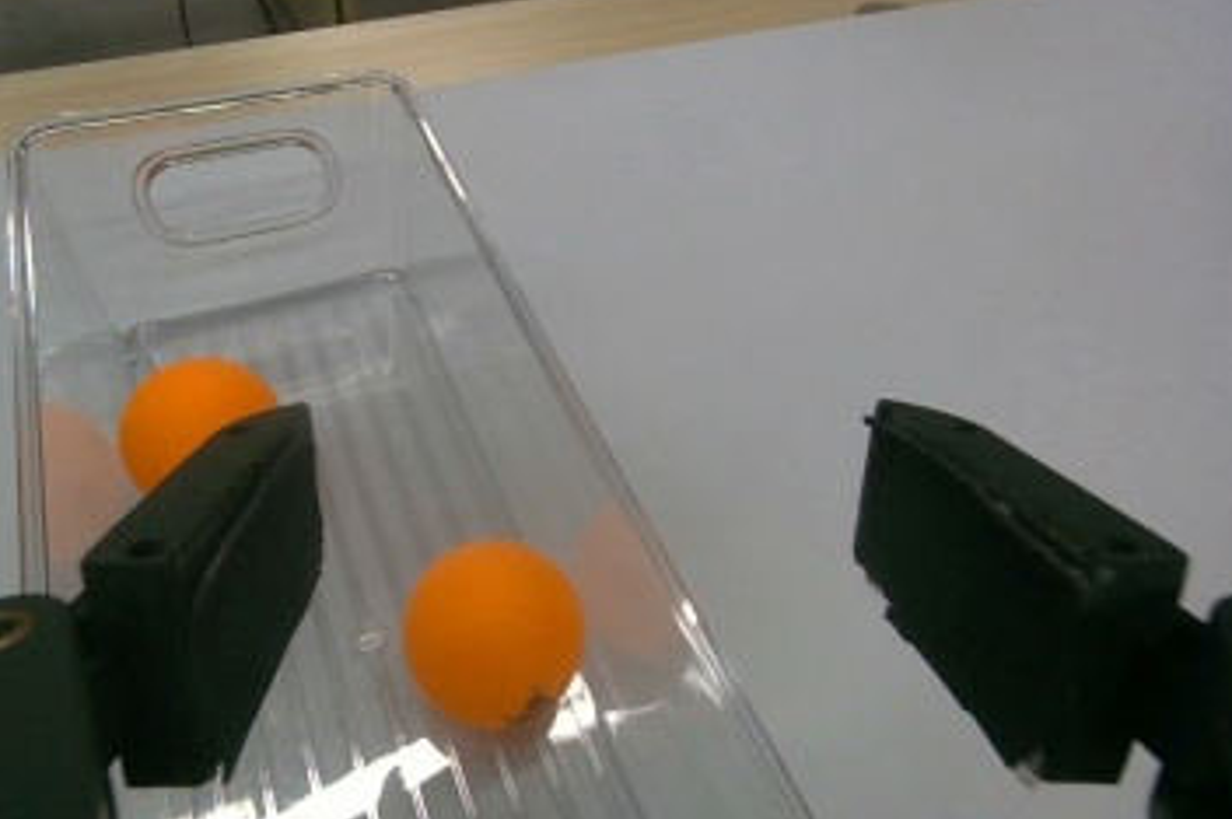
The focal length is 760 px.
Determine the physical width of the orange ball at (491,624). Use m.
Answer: about 0.039 m
